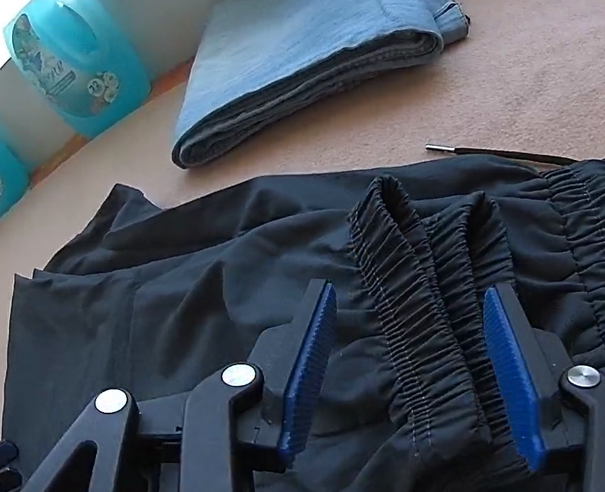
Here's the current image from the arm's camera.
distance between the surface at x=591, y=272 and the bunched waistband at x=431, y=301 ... 6 cm
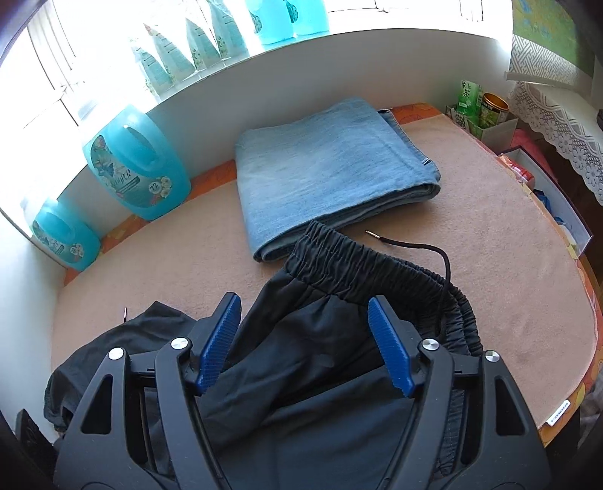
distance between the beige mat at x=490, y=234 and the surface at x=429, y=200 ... 10 cm
